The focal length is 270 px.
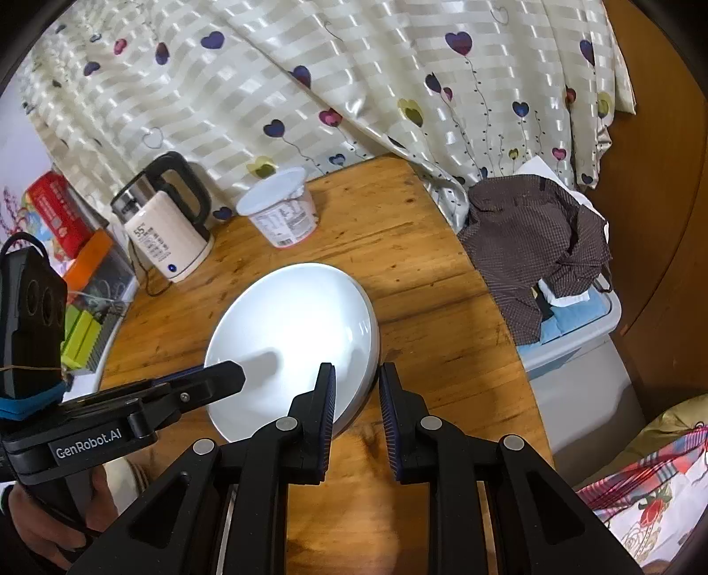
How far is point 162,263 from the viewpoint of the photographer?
0.462 m

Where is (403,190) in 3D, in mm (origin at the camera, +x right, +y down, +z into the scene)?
(78, -173, 400)

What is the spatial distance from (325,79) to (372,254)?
0.340 m

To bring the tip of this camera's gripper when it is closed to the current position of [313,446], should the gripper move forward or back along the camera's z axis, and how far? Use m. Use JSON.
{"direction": "back", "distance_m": 0.059}

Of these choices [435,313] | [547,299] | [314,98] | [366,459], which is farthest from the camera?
[547,299]

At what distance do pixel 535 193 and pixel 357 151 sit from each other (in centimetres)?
41.6

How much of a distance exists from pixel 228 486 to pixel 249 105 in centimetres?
63.3

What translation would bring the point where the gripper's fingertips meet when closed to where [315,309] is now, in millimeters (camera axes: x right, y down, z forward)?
(-25, -31, 42)

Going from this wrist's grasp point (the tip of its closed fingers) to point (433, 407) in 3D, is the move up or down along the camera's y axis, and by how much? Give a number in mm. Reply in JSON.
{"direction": "down", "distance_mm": 47}

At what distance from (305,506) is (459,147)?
2.193 feet

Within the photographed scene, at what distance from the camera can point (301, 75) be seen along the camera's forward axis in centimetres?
36.4

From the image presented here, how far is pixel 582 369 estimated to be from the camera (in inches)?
26.09

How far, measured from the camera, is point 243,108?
0.443 m

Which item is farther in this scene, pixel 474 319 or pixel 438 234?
pixel 438 234

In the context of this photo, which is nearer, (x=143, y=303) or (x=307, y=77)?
(x=307, y=77)

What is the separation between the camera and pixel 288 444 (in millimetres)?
71

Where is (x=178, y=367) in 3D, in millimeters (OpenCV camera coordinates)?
(-256, 98, 332)

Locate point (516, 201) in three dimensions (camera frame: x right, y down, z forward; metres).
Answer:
(0.364, -0.222, 0.502)

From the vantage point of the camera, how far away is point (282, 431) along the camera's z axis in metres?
0.073

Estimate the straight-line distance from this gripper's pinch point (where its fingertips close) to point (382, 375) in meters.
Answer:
0.021

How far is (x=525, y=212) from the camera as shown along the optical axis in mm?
472

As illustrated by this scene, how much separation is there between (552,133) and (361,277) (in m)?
0.653

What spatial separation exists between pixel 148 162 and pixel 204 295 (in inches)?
13.89

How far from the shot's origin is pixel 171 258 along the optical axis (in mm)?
458

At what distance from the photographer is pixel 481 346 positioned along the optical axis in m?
0.211

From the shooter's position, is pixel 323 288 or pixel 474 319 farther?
pixel 474 319

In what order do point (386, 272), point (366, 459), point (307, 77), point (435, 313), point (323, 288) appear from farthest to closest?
point (307, 77)
point (386, 272)
point (435, 313)
point (366, 459)
point (323, 288)
